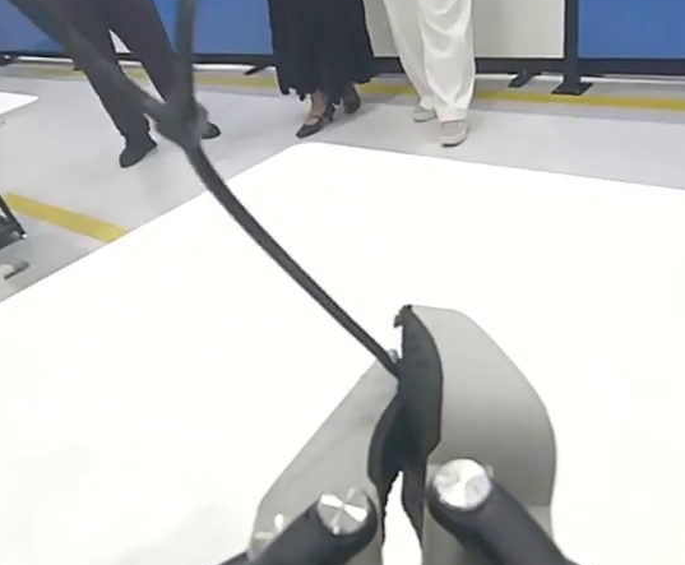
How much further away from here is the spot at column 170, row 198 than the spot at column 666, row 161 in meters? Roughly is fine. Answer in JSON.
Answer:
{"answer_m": 0.5}
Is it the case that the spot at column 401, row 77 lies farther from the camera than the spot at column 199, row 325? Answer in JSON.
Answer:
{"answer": true}
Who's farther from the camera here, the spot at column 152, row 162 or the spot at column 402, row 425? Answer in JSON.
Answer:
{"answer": "spot at column 152, row 162"}
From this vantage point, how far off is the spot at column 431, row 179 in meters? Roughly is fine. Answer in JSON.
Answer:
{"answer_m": 0.6}
